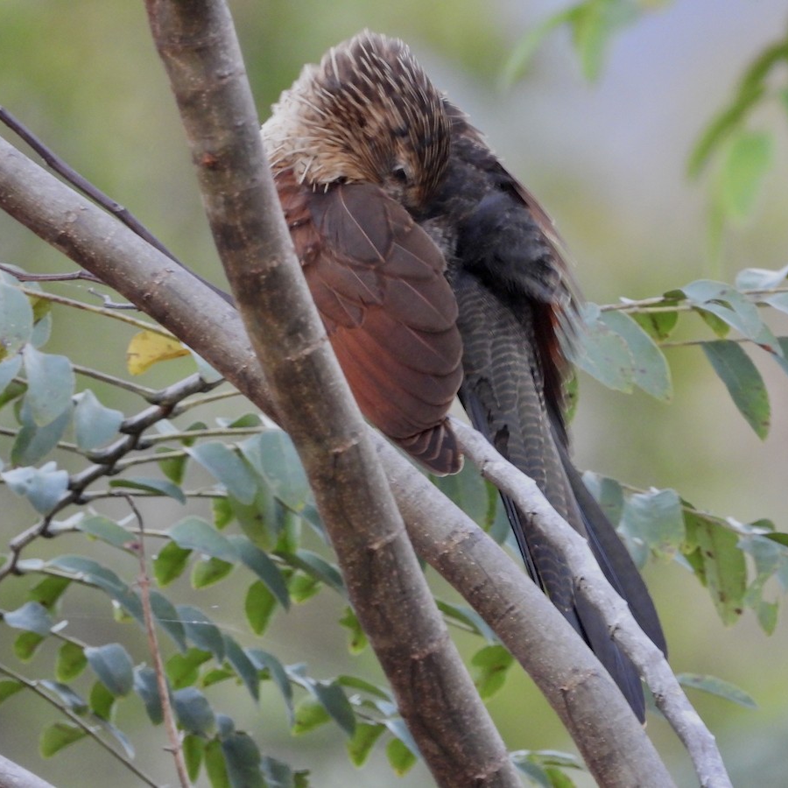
1. how long the green leaf at (722,567) in real life
I make the green leaf at (722,567) about 4.2cm.
